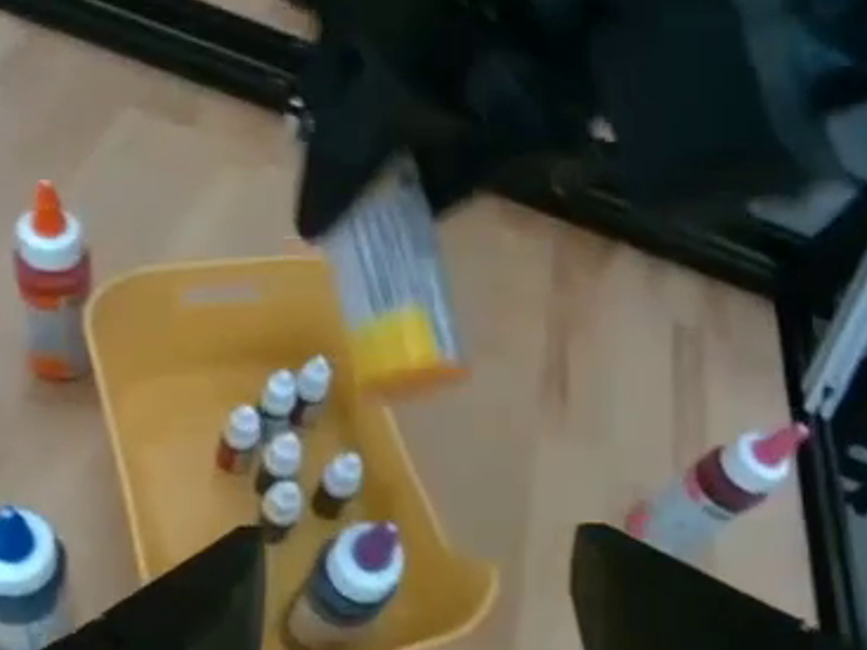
Question: Suppose a robot must pull the orange-yellow tray located at <197, 325>, not push it, so it lines up with the image centre. Which side of the orange-yellow tray located at <197, 325> should the gripper hold, right or left?
Answer: Right

Question: If the white cap located at <282, 497> were slid straight up to the top edge of the photo, would it still be in the left half?
Answer: Yes

